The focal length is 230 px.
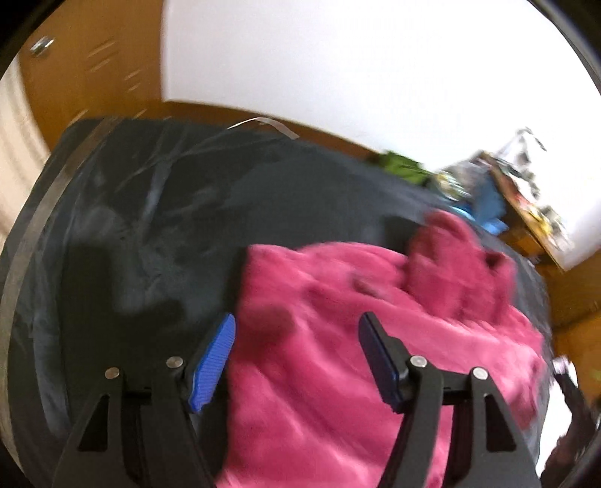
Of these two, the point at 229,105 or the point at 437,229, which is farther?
the point at 229,105

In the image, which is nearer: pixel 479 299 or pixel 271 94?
pixel 479 299

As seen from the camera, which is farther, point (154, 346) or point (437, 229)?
point (437, 229)

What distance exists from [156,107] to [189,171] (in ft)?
4.588

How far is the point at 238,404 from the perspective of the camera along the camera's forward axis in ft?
0.424

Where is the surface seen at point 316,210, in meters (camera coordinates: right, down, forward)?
(0.019, -0.046, 0.241)

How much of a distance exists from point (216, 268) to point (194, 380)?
5.14 inches

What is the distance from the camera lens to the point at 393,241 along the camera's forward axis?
0.251m

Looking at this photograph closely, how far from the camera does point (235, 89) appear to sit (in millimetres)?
1073

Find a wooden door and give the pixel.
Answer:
[86, 71]

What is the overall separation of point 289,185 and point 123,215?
0.603 ft

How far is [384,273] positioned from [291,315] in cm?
10.3

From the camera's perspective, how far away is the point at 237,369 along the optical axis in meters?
0.144

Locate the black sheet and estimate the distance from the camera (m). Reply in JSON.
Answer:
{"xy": [150, 225], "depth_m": 0.187}

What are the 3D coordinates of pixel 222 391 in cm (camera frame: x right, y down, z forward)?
(-5.8, 10.3, 14.3)

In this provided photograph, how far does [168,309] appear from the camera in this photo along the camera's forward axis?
162 mm

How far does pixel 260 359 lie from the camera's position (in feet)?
0.488

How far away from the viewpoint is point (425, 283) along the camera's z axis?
0.663ft

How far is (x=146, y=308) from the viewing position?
0.157m
